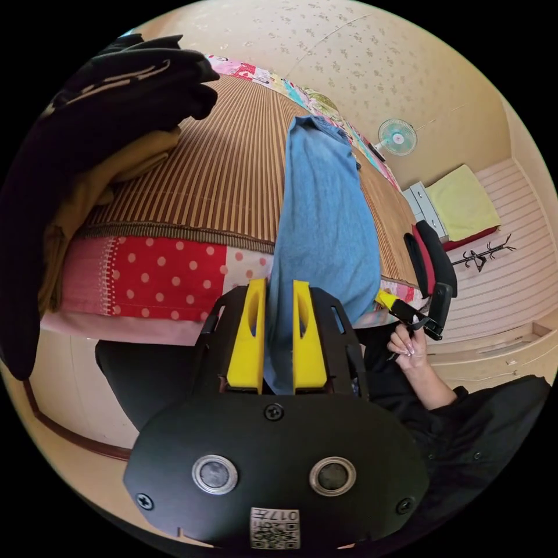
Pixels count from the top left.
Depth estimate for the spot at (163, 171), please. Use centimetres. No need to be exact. Approximately 15 centimetres.
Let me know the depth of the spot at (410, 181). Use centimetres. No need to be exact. It's 166 centimetres away.
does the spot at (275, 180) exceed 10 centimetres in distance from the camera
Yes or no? yes
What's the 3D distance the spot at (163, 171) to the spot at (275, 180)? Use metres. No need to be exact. Straight line: 0.18 metres.
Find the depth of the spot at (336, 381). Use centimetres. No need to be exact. Its depth is about 6 centimetres.
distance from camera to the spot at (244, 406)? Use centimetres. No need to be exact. That's 5 centimetres.
